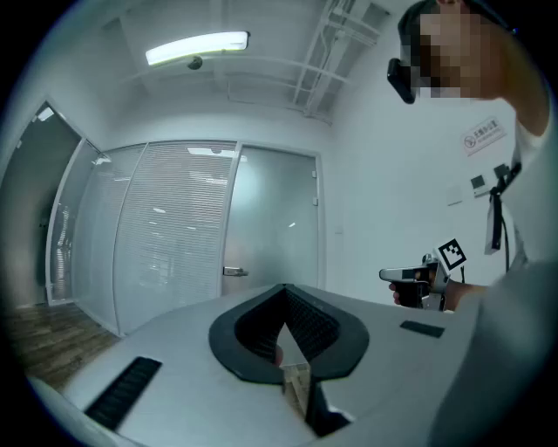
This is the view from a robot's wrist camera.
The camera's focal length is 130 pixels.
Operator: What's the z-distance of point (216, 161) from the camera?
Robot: 1.23 m
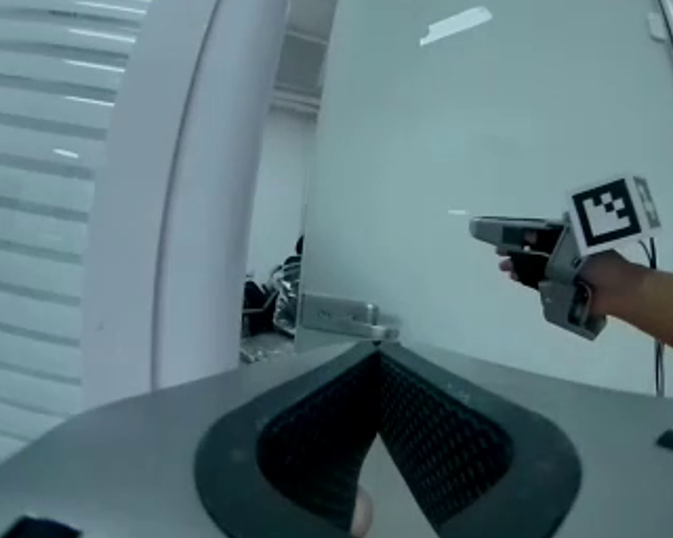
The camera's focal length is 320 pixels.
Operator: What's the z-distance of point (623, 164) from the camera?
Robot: 0.47 m
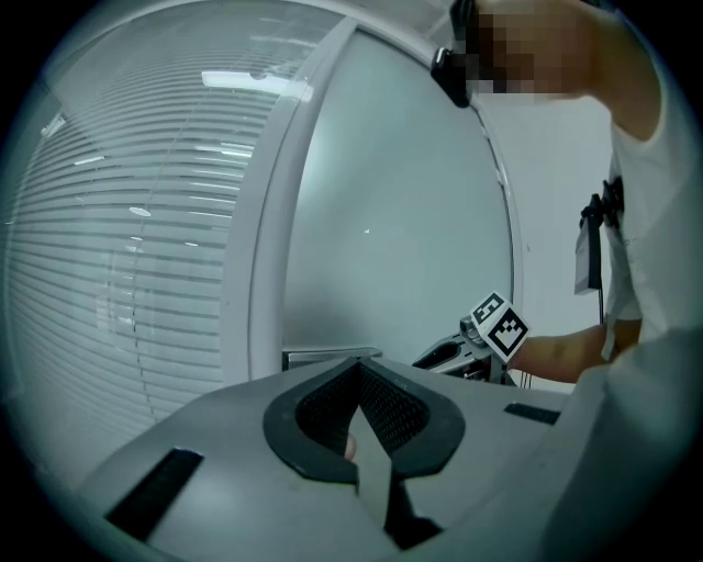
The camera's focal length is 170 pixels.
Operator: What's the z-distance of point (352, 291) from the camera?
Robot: 0.32 m
